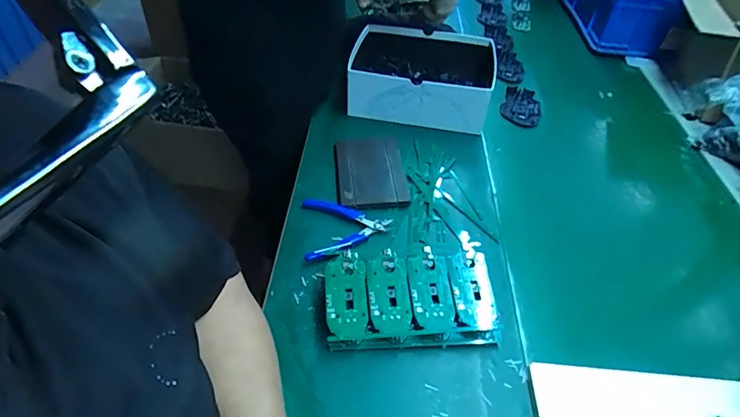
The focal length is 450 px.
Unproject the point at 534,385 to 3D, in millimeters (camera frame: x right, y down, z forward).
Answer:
(172, 185, 471)

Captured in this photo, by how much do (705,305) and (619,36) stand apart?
60.9cm

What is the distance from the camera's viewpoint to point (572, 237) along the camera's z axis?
39.39 inches

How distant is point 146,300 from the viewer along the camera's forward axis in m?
0.265

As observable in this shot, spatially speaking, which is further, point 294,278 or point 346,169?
point 346,169

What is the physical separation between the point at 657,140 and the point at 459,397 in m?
0.760

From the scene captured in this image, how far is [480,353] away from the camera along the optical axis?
0.489 metres

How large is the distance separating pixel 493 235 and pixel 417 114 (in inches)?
9.07

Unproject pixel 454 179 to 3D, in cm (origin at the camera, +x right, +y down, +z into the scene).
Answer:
(12.3, -4.2, 65.9)

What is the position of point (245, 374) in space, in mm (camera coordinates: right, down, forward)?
(-109, 145, 395)

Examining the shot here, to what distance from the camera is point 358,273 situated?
0.505m

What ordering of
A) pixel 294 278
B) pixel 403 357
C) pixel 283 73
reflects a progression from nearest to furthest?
pixel 403 357
pixel 294 278
pixel 283 73

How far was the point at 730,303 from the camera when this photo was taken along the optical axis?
0.814 metres

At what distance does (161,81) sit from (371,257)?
0.488m

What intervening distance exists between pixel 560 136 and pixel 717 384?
1.523ft

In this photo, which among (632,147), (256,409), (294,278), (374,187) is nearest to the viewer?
(256,409)

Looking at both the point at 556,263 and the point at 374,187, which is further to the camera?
the point at 556,263

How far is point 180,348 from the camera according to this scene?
29.2 cm

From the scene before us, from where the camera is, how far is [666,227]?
882mm

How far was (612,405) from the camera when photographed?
450 mm

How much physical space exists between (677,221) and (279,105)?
0.772 meters

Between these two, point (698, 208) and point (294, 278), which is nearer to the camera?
point (294, 278)

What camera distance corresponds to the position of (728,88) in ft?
2.560
